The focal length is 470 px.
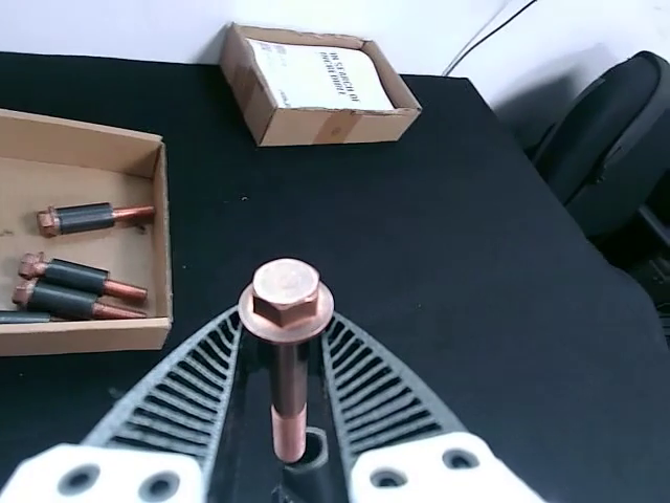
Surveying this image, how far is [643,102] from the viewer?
78.3 centimetres

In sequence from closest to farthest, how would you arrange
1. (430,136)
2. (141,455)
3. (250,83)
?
(141,455), (250,83), (430,136)

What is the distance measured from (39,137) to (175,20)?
0.185 m

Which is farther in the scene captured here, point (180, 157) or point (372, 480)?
point (180, 157)

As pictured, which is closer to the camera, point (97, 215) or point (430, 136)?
point (97, 215)

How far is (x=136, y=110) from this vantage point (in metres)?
0.424

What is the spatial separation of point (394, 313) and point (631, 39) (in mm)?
792

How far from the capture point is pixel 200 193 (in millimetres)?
405

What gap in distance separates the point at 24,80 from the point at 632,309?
2.407 feet

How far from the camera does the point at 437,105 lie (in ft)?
2.298

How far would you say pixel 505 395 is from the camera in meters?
0.442

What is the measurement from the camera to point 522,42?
0.735 meters

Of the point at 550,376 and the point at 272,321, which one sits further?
the point at 550,376

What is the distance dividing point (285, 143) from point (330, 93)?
7.4 cm

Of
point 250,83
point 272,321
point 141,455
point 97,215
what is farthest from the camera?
point 250,83

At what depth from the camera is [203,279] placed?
1.183 ft

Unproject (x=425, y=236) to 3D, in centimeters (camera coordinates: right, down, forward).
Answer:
(10.9, -0.8, 51.8)

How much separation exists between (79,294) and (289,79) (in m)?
0.293

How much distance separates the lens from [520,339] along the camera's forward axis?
0.497 metres

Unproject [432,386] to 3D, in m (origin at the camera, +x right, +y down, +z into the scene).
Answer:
(0.092, 0.122, 0.408)

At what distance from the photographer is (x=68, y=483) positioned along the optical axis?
0.232ft

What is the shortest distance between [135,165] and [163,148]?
27 mm

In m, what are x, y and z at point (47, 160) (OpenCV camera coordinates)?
(-0.201, -0.060, 0.347)
